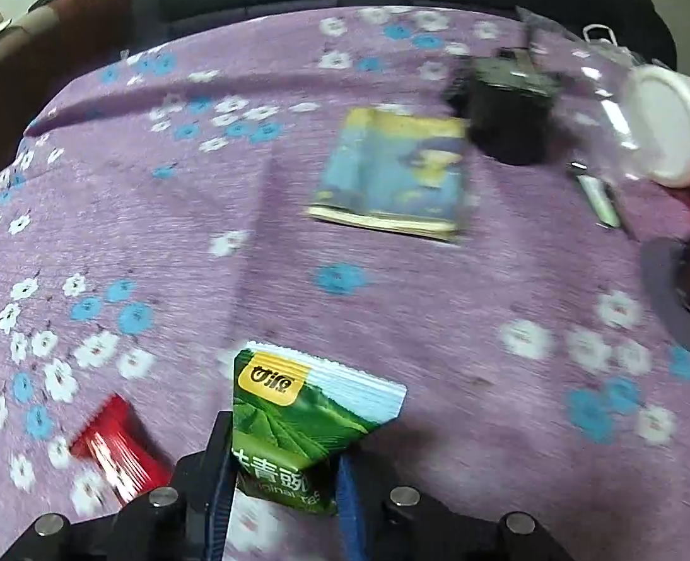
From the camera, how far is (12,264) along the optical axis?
0.217 metres

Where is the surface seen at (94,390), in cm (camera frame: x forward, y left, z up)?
(15.2, 11.9, -5.1)

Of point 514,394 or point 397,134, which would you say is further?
point 397,134

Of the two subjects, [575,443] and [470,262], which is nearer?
[575,443]

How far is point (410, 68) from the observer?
285 millimetres

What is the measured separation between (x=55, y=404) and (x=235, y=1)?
50.18 inches

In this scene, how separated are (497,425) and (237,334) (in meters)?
0.116

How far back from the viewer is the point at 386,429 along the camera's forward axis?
13.8 cm

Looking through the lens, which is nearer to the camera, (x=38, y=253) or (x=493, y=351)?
(x=493, y=351)

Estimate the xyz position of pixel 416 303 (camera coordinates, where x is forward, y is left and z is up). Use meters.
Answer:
(0.171, -0.032, -0.010)

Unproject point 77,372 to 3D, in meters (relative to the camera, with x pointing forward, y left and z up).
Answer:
(0.158, 0.134, -0.044)

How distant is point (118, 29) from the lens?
3.521ft

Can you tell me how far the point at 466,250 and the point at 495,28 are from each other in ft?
0.773

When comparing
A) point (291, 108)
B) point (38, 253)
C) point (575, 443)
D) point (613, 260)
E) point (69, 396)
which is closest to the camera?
point (575, 443)

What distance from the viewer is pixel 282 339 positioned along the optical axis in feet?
0.534

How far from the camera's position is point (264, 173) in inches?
9.27

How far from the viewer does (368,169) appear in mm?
219

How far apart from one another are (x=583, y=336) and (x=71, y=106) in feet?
1.587

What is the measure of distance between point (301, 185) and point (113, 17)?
5.227 ft

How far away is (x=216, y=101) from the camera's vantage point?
30.5 centimetres

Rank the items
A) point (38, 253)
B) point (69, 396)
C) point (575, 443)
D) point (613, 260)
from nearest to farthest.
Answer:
point (575, 443), point (69, 396), point (613, 260), point (38, 253)

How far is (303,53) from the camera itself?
0.298 metres

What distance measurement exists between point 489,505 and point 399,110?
0.248 metres
